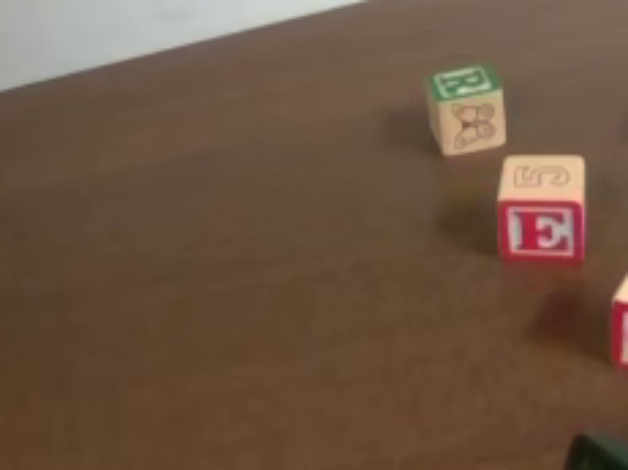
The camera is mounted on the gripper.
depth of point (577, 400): 0.317 m
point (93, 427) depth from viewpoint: 0.333 m
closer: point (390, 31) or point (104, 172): point (104, 172)
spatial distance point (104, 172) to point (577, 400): 0.283 m
